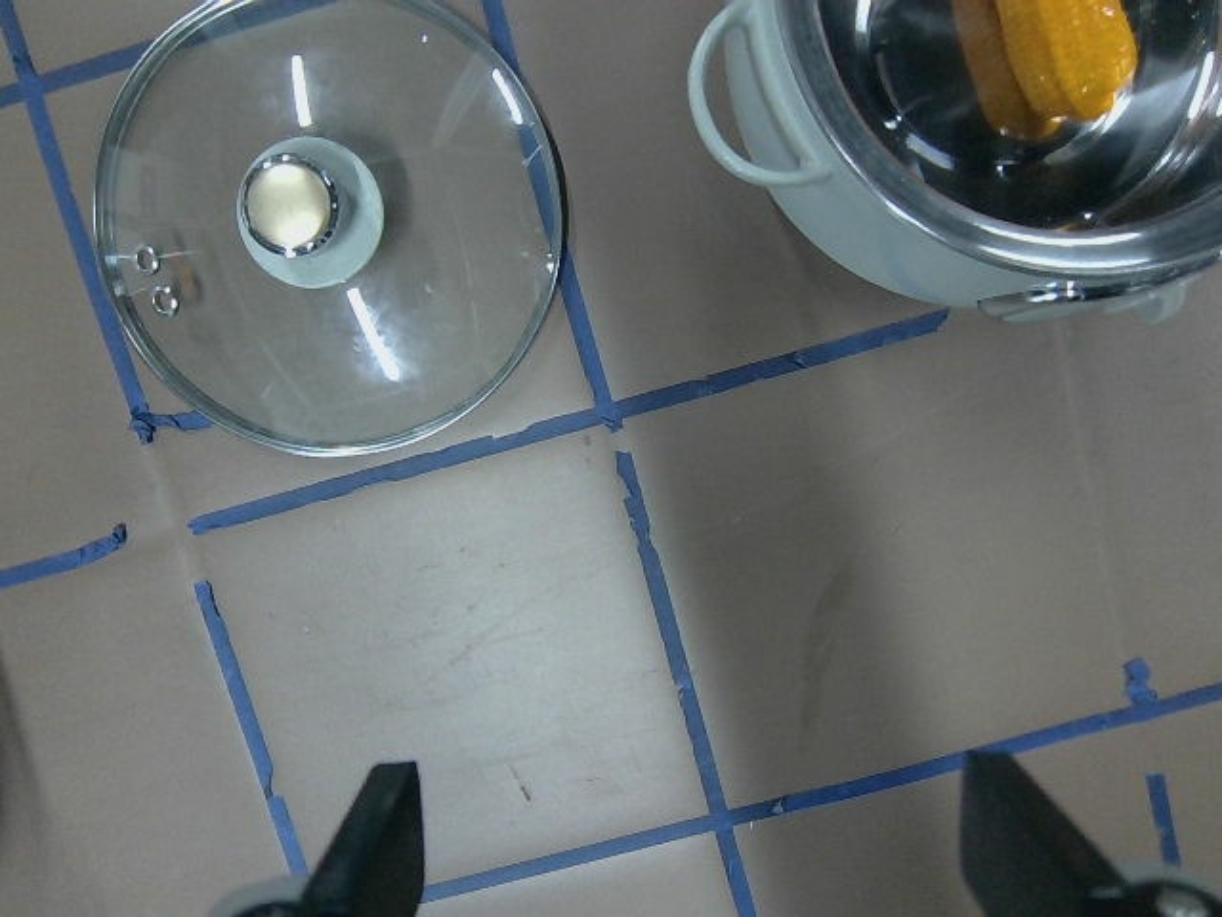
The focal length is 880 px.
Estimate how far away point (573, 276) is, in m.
0.458
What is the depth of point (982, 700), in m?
0.486
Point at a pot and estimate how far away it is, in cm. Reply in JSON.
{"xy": [802, 172], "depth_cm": 33.6}
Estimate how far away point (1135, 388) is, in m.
0.461
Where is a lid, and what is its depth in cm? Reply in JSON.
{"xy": [419, 287], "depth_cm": 45.9}
